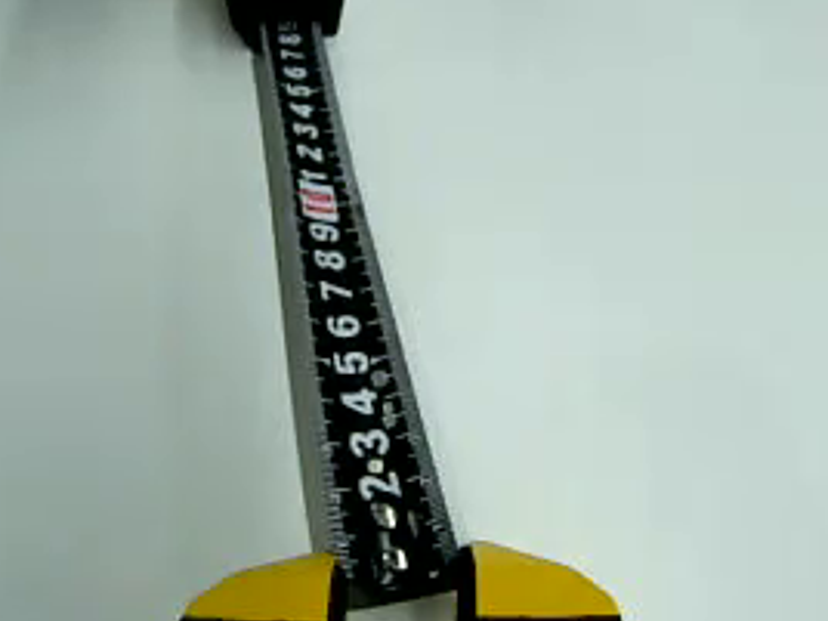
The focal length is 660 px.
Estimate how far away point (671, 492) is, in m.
0.137
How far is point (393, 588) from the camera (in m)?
0.109
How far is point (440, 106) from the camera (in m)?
0.216
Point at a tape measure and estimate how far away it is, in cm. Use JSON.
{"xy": [378, 508], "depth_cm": 12.1}
